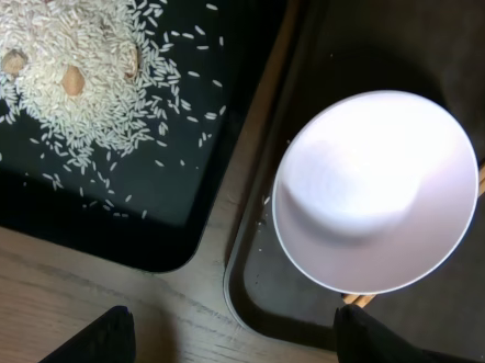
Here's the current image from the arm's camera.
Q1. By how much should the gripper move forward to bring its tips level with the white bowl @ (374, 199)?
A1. 14.8 cm.

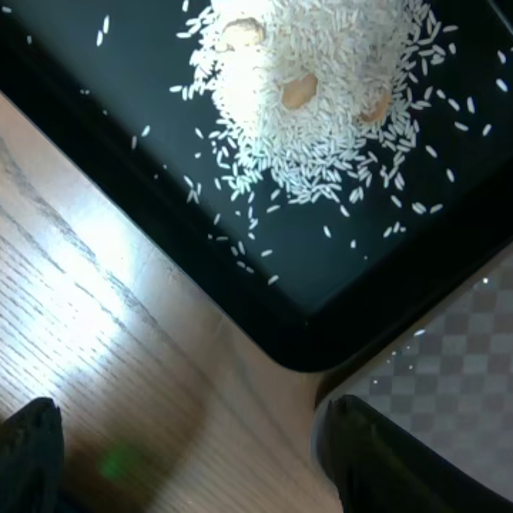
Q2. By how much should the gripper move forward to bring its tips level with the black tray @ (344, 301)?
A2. 13.8 cm.

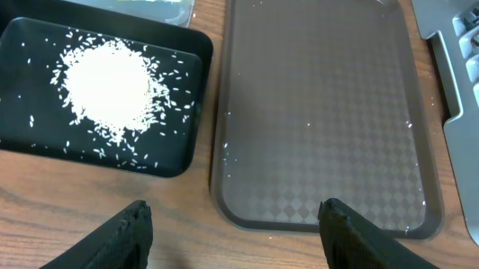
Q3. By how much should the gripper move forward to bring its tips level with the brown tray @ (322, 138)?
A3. 26.3 cm.

